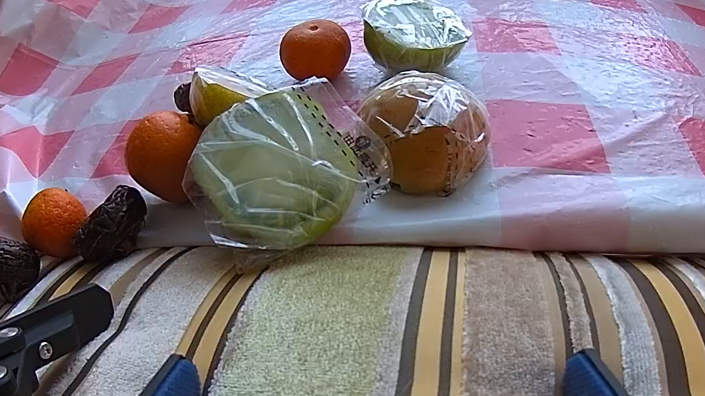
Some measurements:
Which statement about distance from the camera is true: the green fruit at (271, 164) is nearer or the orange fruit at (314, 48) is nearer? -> The green fruit is nearer.
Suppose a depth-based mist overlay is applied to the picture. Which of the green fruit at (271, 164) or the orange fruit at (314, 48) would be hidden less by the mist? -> The green fruit.
